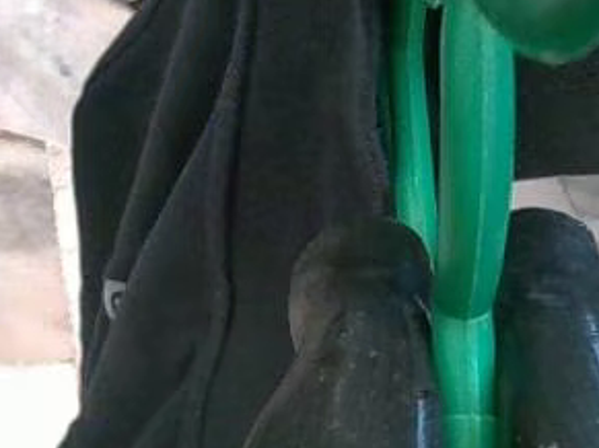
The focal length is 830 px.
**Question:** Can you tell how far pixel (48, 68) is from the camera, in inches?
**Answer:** 42.0

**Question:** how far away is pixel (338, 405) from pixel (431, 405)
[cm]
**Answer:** 0.8

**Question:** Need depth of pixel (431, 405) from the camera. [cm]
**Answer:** 6.5

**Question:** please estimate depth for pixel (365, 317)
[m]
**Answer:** 0.072

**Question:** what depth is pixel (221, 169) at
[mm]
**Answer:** 166

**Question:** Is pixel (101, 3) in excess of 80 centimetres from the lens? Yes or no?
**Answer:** Yes

